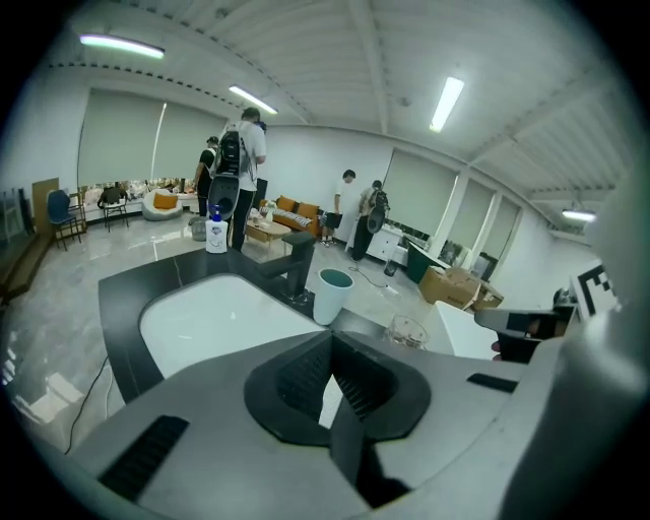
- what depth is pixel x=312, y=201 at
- 377.6 cm.
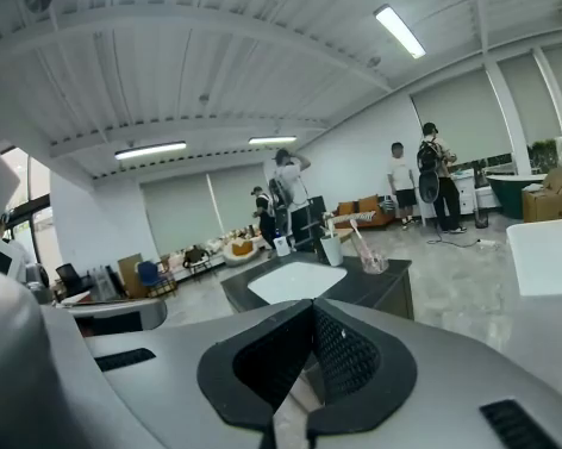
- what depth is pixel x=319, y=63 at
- 196.7 cm.
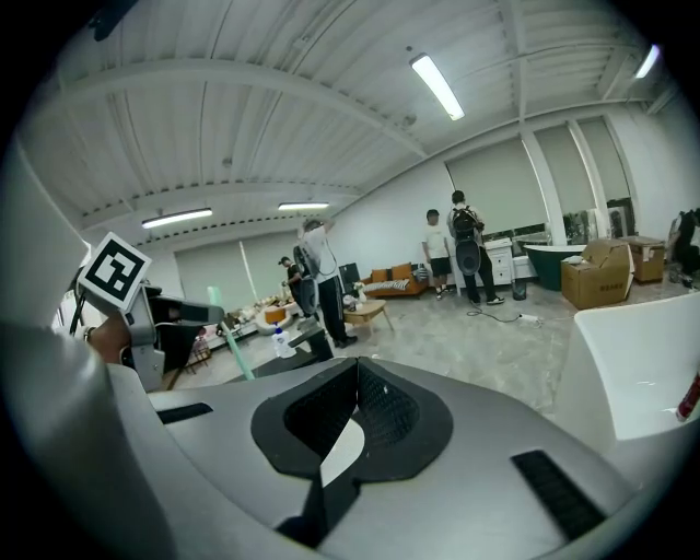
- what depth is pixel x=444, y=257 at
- 287.8 cm.
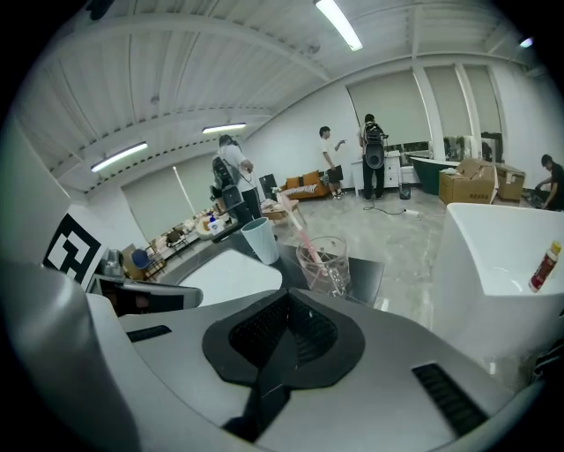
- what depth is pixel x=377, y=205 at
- 206.2 cm.
